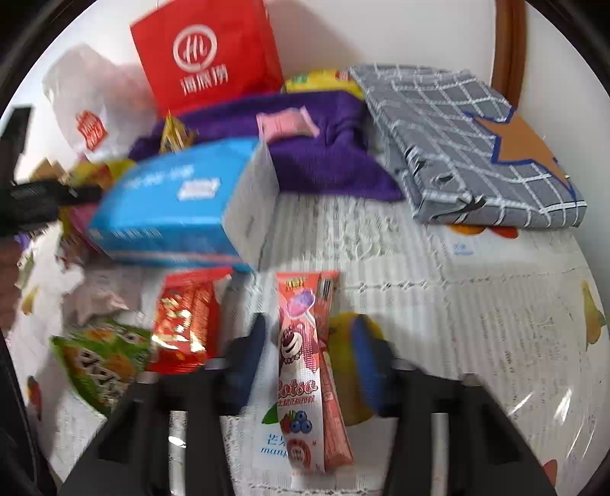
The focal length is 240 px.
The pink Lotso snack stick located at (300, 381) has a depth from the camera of 8.9 centimetres.
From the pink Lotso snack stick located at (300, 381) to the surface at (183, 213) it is 10.3 centimetres.
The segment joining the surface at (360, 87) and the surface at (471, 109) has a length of 17.5 centimetres.
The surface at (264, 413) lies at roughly 10.0 centimetres from the camera.
